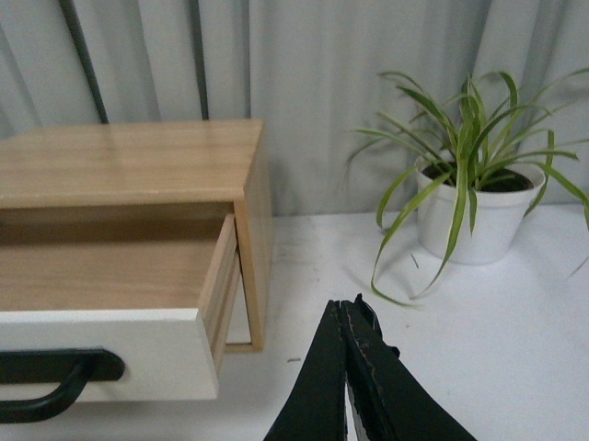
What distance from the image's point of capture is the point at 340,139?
0.640 m

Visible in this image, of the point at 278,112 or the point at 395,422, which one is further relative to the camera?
the point at 278,112

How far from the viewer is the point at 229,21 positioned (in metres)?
0.518

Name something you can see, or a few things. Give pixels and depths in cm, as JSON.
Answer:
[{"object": "drawer", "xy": [111, 353], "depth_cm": 22.5}]

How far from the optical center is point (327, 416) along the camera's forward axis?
0.202 feet

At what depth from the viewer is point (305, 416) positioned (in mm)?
62

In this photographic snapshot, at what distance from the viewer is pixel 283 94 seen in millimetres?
593

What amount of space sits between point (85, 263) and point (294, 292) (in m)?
0.273

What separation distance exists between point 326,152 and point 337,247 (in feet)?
0.563

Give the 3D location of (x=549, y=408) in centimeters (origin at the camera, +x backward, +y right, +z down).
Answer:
(-36.4, 25.6, 18.5)

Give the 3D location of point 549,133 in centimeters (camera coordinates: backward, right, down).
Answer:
(-59.5, 41.8, -15.0)

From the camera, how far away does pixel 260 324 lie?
0.414 m

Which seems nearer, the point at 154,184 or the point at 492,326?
the point at 154,184

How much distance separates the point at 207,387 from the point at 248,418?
147mm

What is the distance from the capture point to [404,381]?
0.068 metres

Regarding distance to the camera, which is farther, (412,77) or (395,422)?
(412,77)

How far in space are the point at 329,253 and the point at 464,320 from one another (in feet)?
0.761

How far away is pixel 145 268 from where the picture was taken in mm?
368
